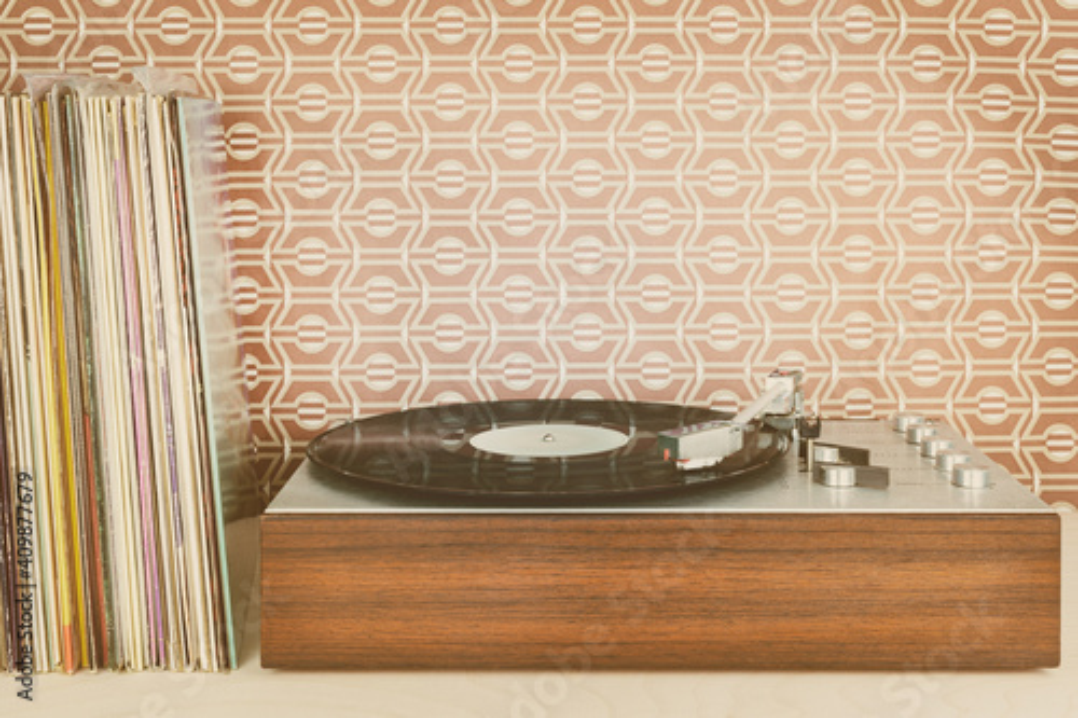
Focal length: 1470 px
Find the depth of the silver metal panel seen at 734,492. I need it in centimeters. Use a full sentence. Looking through the camera, the silver metal panel seen at 734,492 is about 84.4 centimeters away.
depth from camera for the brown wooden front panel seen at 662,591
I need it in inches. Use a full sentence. The camera sees the brown wooden front panel seen at 662,591 at a depth of 31.6 inches.
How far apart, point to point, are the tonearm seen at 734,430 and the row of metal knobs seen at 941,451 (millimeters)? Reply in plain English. Straight-line distance, the tonearm seen at 734,430 to the row of metal knobs seen at 941,451: 133 millimeters.
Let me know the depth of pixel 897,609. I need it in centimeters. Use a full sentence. In this image, the depth of pixel 897,609 is roughly 80.2 centimeters.
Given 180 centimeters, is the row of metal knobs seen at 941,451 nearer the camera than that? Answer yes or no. yes
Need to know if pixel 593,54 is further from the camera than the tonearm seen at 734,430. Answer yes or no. yes
